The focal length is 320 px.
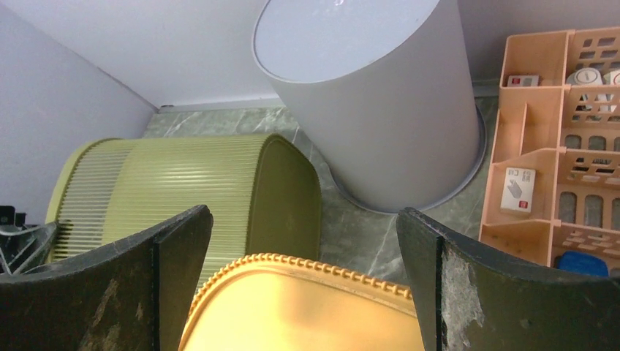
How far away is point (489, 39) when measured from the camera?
0.433 meters

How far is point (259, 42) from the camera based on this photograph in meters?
0.322

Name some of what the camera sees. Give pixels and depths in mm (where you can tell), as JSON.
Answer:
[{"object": "grey bin", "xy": [365, 95], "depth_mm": 269}, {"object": "orange organizer", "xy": [563, 146]}]

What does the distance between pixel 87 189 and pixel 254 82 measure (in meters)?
0.376

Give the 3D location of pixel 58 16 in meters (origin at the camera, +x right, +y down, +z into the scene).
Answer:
(-0.514, -0.315, 0.628)

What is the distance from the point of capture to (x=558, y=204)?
14.96 inches

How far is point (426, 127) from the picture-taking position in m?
0.323

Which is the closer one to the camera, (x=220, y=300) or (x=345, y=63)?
(x=220, y=300)

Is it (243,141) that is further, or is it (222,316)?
(243,141)

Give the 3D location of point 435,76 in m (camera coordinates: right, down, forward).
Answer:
(0.107, -0.087, 0.283)

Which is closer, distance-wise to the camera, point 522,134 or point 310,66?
point 310,66

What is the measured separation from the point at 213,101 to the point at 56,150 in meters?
0.368

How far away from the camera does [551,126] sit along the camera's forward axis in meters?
0.383

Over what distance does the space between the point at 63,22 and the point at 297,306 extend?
31.33 inches

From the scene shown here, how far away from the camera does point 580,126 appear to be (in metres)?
0.398

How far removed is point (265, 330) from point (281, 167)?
0.246 m

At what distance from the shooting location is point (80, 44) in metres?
0.705

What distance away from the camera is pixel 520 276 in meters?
0.064
